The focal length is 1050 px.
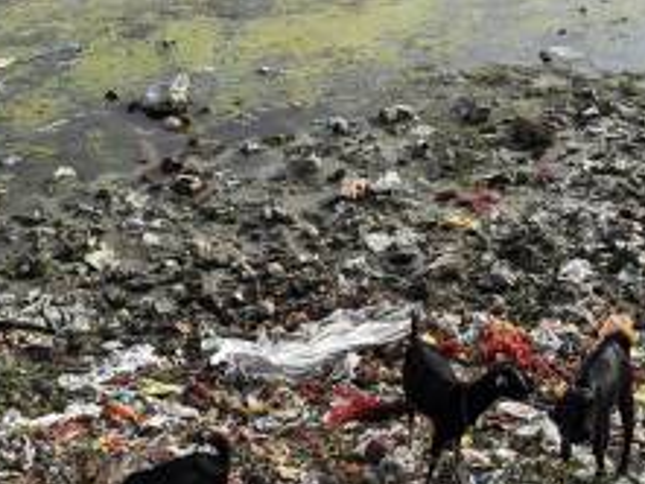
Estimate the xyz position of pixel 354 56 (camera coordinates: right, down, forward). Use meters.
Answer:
(0.37, -2.13, 12.03)

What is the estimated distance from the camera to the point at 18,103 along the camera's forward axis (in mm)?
11440

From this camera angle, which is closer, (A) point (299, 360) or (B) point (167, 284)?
(A) point (299, 360)

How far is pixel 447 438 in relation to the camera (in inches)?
214

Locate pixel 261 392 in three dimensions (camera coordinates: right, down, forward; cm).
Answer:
(-34, 90, 671)

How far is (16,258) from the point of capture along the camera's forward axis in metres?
8.65

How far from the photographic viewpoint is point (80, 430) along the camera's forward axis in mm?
6496

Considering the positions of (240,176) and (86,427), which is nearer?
(86,427)

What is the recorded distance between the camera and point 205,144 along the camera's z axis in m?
10.2

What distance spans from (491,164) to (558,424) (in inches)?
173

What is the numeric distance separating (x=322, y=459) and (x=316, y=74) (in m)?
6.43

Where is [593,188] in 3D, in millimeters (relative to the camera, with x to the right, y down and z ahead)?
(2292, -442, 8657)

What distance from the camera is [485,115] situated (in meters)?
10.1

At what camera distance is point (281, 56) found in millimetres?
12159

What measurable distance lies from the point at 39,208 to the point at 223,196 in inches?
58.7

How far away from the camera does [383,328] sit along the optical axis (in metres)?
7.05

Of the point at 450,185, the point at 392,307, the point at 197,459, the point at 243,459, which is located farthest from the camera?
the point at 450,185

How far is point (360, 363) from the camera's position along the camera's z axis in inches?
268

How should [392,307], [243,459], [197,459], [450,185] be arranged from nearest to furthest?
1. [197,459]
2. [243,459]
3. [392,307]
4. [450,185]

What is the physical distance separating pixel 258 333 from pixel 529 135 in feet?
11.5

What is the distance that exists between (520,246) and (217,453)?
11.6 feet

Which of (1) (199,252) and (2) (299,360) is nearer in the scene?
(2) (299,360)

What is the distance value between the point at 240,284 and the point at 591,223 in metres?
2.72
